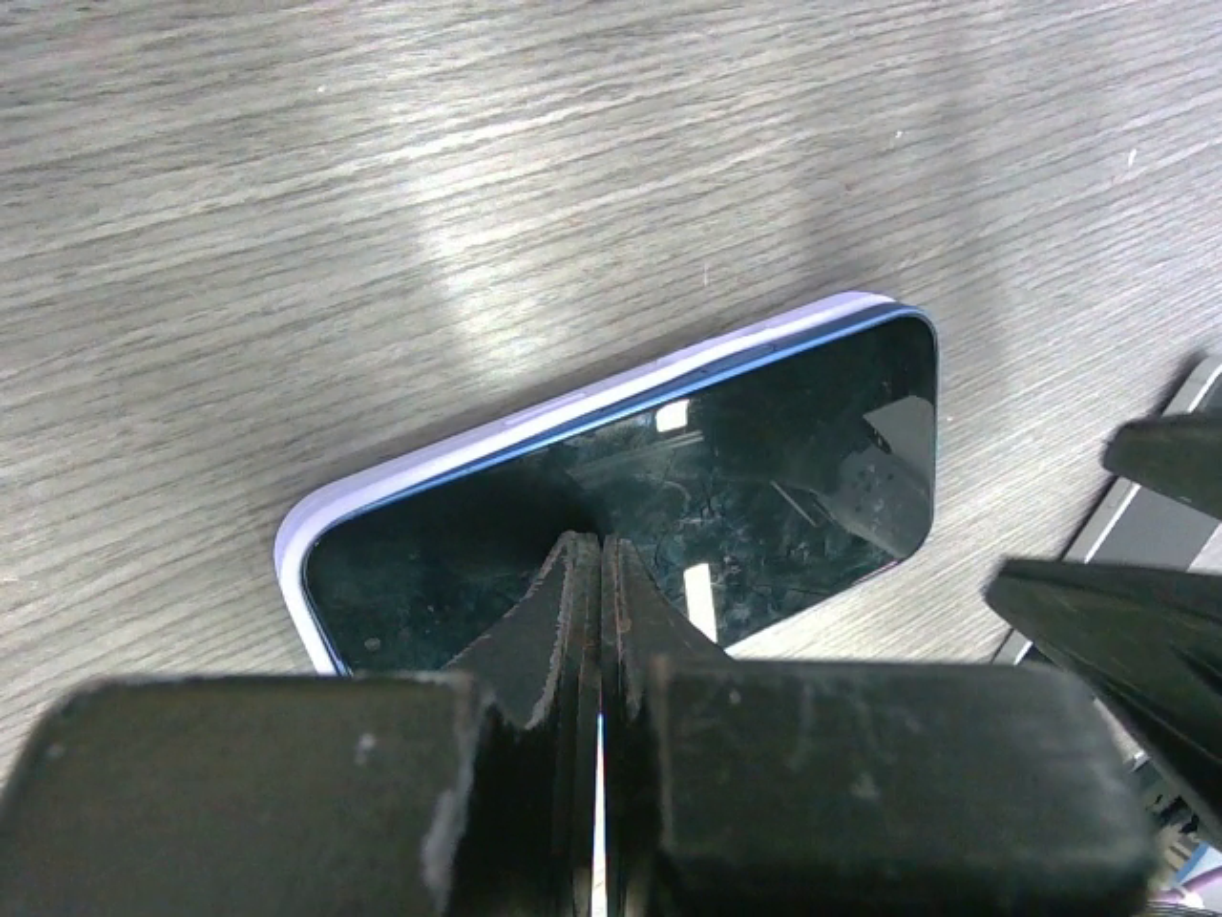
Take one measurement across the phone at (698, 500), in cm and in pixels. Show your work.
True size ≈ 15.0 cm
Endpoints: (308, 649), (934, 411)
Size in pixels = √((934 − 308)² + (649 − 411)²) = 670 px
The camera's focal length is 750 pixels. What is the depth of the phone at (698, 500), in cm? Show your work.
Depth = focal length × true size ÷ size in pixels = 750 × 15.0 ÷ 670 = 16.8 cm
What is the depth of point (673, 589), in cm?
16.9
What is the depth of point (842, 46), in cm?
15.8
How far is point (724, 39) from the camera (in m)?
0.145
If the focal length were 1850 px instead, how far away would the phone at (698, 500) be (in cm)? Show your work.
Depth = focal length × true size ÷ size in pixels = 1850 × 15.0 ÷ 670 = 41.4 cm
